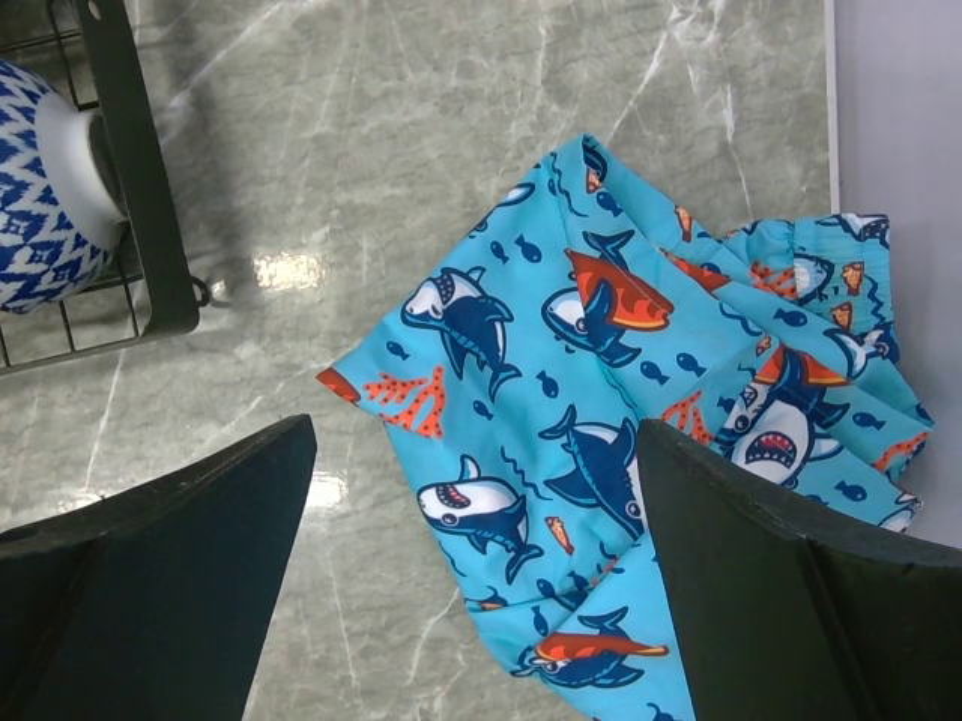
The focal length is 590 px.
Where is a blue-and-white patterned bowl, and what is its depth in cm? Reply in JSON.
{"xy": [62, 218], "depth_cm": 24.7}
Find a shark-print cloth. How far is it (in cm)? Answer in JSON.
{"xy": [586, 314], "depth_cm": 31.1}
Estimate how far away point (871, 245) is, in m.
0.28
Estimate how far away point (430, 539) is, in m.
0.36
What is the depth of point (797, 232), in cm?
29.2
